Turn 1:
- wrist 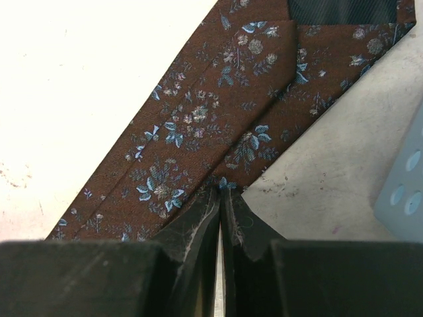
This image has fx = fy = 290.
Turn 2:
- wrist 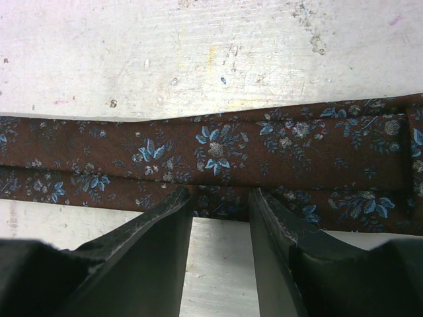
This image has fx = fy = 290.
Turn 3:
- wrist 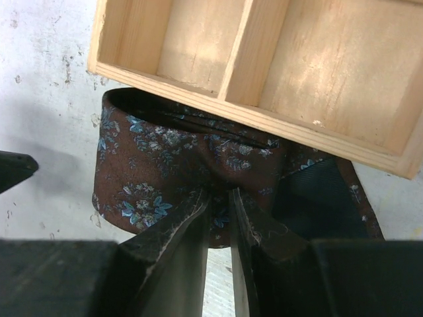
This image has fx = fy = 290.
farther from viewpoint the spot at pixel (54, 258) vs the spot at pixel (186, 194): spot at pixel (186, 194)
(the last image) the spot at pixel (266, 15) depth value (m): 0.13
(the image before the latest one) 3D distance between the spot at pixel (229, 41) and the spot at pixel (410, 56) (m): 0.09
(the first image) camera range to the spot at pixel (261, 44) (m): 0.13
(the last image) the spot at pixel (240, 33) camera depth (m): 0.12
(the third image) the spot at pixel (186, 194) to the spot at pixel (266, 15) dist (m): 0.09
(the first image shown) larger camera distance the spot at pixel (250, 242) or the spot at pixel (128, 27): spot at pixel (128, 27)
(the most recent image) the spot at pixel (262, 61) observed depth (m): 0.15
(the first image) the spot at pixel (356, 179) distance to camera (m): 0.14
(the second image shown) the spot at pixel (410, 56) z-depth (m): 0.13
